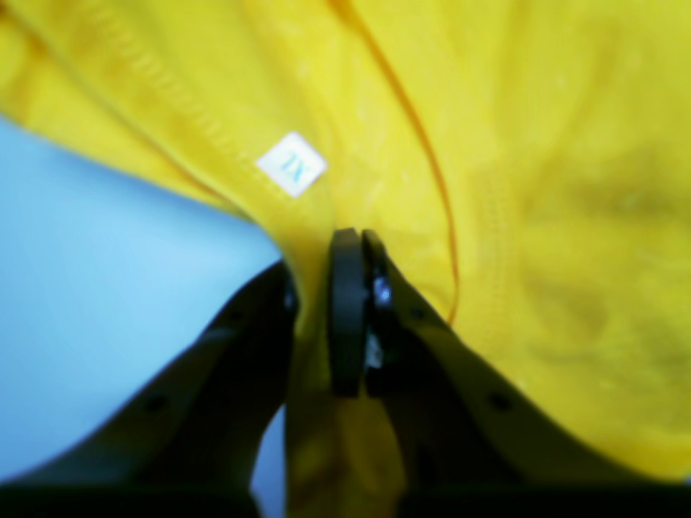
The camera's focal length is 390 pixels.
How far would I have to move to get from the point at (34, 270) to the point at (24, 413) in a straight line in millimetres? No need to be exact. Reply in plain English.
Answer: The straight-line distance between the point at (34, 270) and the point at (24, 413) is 96mm.
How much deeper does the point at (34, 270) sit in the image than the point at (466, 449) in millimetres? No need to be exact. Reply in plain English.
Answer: How much farther the point at (34, 270) is than the point at (466, 449) from the camera: 110mm.
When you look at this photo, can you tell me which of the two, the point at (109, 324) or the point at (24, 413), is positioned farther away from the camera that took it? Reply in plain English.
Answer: Ranking the point at (109, 324) and the point at (24, 413) by depth, the farther comes out as the point at (24, 413).
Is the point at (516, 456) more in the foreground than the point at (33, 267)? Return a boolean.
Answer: True
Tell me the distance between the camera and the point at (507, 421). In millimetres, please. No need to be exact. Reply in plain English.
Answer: Along the camera's viewing axis, the point at (507, 421) is 58mm out.
